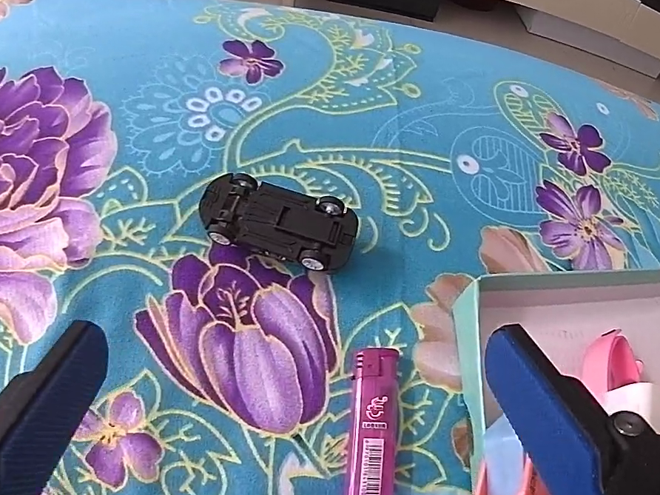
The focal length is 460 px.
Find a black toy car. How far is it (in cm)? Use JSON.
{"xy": [277, 223], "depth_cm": 20.6}
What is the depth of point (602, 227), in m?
0.251
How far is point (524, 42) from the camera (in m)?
1.231
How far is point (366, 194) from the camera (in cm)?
24.7
